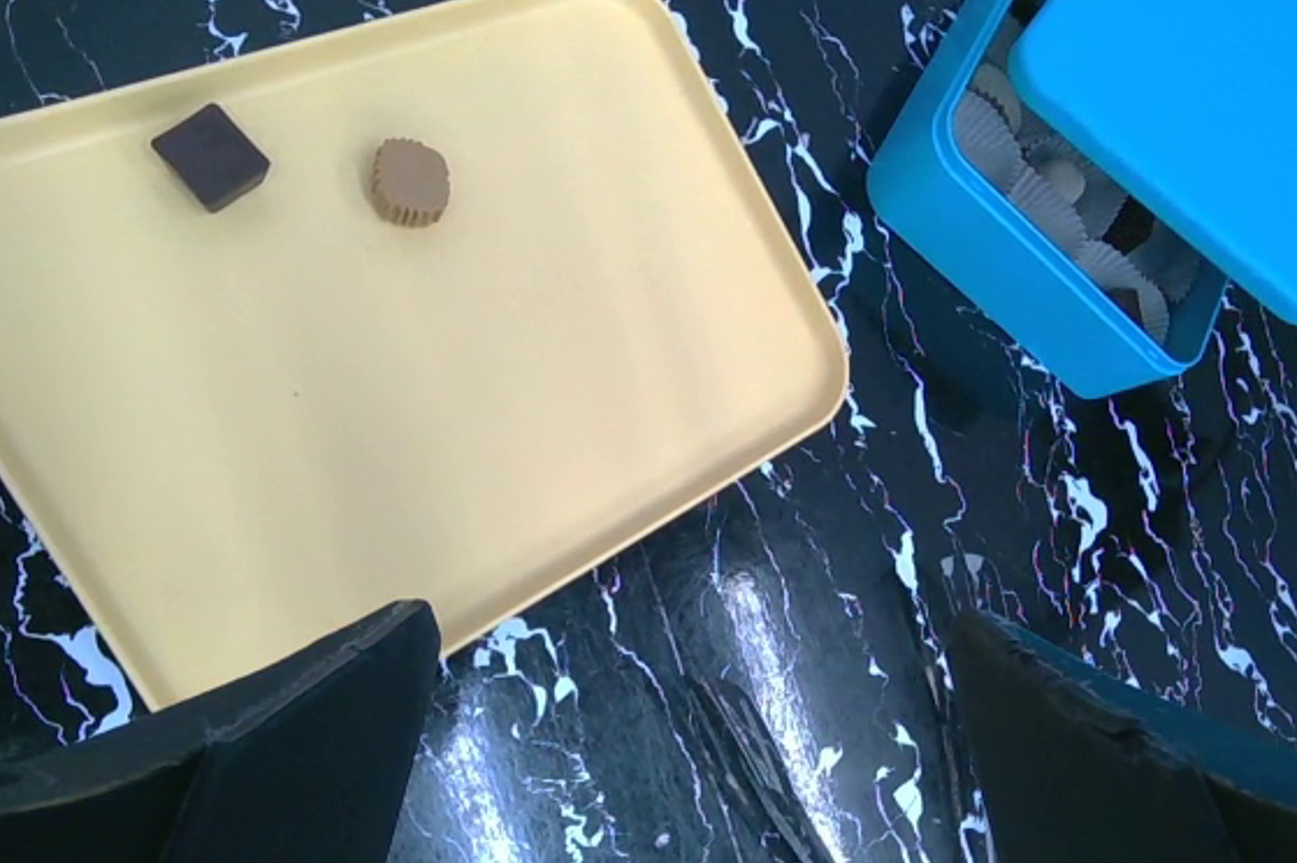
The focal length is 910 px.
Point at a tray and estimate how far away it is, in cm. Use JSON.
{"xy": [274, 416], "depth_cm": 31.8}
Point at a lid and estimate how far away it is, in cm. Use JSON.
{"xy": [1207, 75], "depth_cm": 40.2}
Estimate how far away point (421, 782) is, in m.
0.33
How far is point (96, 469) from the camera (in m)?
0.29
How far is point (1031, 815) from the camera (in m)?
0.12
